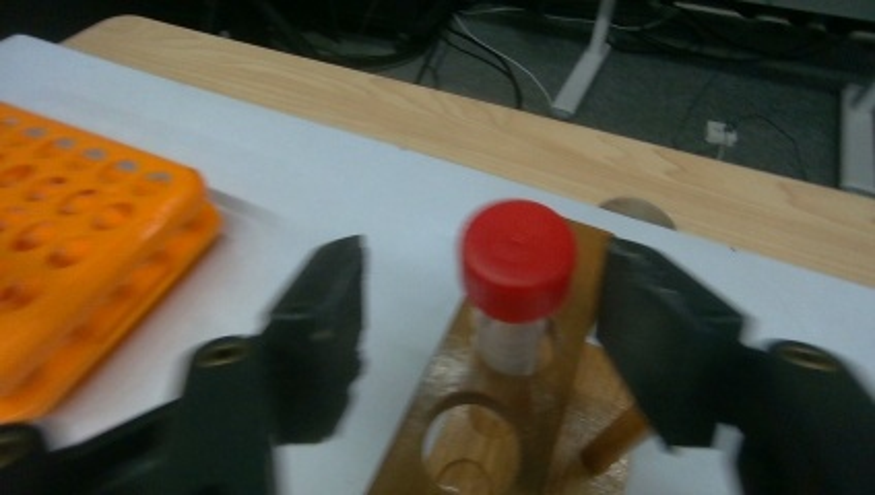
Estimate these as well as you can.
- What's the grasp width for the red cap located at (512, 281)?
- 2.1 cm
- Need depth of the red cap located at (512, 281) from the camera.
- 8.0 cm
